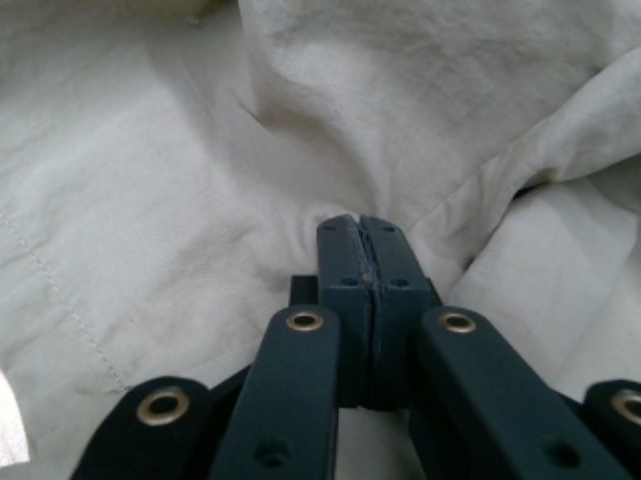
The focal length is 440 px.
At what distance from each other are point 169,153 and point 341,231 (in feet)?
0.281

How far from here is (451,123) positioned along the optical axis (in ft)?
0.463

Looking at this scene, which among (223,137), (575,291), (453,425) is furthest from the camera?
(223,137)

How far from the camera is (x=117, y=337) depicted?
0.125m

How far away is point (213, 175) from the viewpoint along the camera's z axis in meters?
0.161

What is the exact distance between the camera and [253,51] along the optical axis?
141 millimetres

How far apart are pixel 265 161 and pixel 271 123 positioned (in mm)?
14

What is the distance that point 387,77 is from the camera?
144mm

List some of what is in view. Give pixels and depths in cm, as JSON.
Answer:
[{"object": "shorts", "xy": [145, 181], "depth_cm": 15.5}]

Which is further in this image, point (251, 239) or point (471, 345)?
point (251, 239)

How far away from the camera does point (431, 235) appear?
144mm

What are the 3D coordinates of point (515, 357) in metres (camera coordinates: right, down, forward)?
(0.030, 0.018, 0.066)

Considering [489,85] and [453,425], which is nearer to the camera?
[453,425]

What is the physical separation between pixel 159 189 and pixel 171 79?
0.164 ft

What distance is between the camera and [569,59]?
0.437 ft

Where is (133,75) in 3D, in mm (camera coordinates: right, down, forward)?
(-74, -66, 172)

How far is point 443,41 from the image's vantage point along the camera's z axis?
12.9 cm
